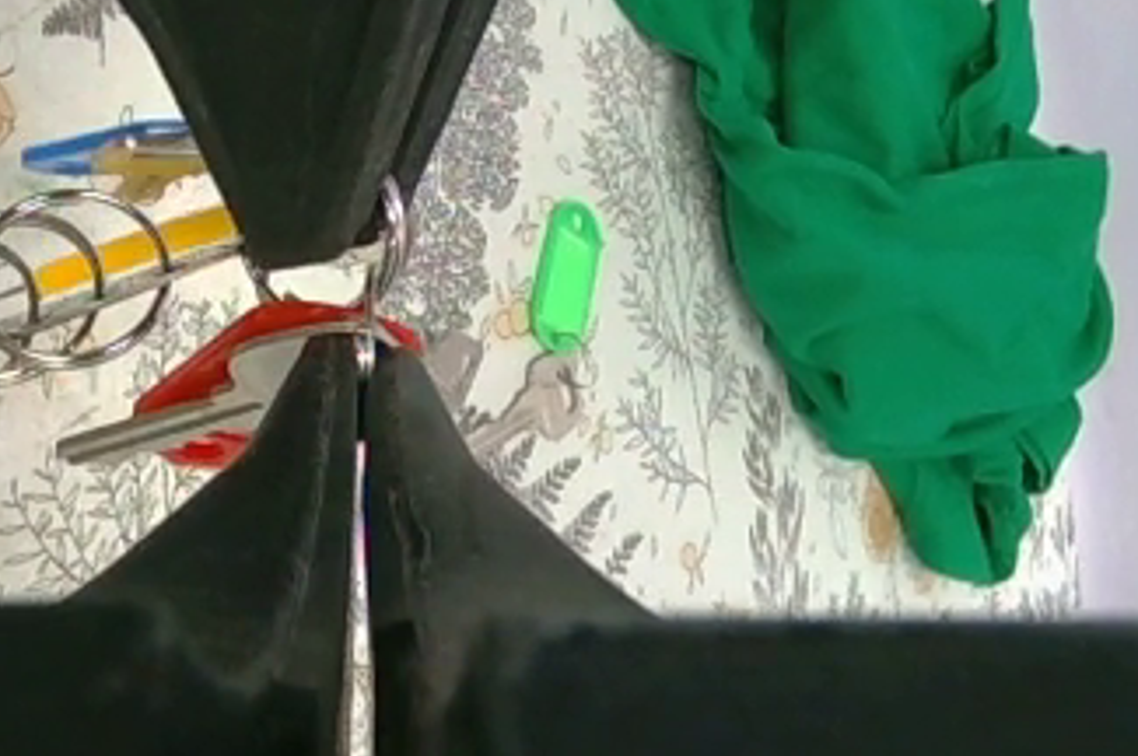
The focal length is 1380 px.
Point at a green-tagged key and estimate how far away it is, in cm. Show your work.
Position in the image: (561, 295)
Edge pixels: (553, 352), (581, 204)
Size in the image = sqrt((581 - 553)^2 + (352 - 204)^2) = 151 px
Actual size: about 4.8 cm
Depth = focal length * actual size / size in the image = 1380 * 4.8 / 151 = 43.9 cm
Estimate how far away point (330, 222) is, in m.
0.14
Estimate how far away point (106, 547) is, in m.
0.30
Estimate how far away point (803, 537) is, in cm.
48.5
